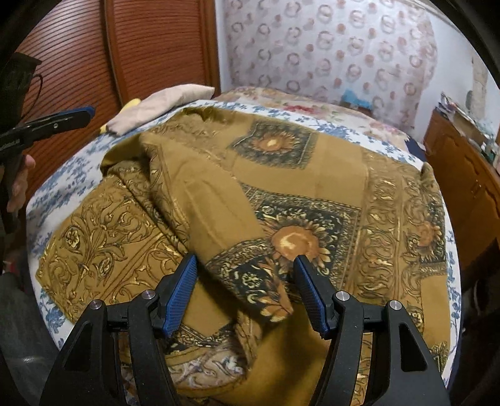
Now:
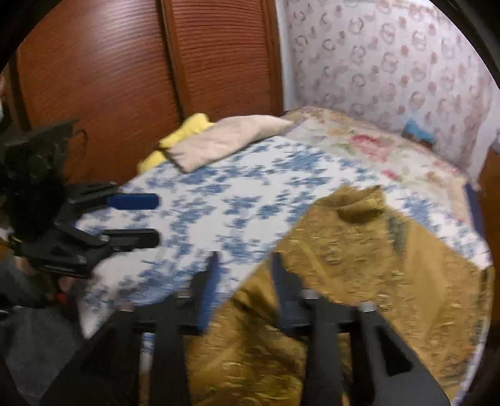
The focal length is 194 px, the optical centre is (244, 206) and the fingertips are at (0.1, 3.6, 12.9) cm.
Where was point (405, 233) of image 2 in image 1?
[313, 139]
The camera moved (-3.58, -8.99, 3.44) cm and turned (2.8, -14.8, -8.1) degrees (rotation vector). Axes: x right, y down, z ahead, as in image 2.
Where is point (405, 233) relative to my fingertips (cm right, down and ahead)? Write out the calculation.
In image 1: (313, 139)
Lens distortion: too large to triangulate
Depth by eye ≈ 17.1 cm
Right of the camera ≈ 19.4 cm
Down from the camera ≈ 3.2 cm
From the fingertips = (right, down, depth) − fingertips = (19.4, 3.2, 17.1) − (0.1, 3.6, 12.9) = (19.3, -0.4, 4.2) cm
Would the fingertips close on that exact spot? no
